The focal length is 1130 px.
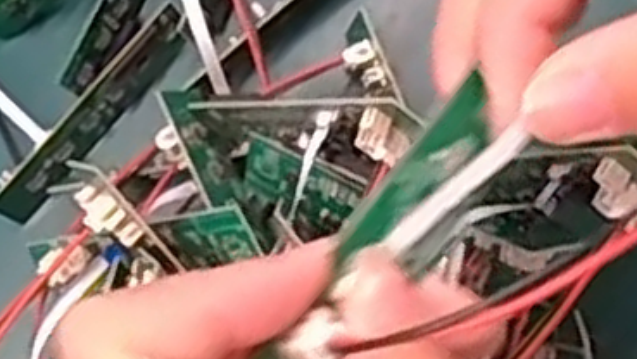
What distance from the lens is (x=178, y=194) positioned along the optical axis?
336 mm

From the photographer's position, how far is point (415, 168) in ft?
0.661

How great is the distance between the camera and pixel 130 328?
169 mm

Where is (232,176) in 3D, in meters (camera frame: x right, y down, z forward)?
(-0.025, -0.001, 0.328)

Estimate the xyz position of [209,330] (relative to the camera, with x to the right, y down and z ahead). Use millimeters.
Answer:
(-17, 23, 175)

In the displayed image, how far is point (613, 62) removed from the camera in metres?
0.181

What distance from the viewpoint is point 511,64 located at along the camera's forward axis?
0.634 feet

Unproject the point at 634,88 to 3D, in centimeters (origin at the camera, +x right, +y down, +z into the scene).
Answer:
(5.0, -1.4, 17.9)

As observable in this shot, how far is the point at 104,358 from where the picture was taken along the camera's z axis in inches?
6.55

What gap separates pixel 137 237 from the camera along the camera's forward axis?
0.295 m

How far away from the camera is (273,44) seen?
0.368 m

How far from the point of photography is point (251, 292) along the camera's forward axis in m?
0.180
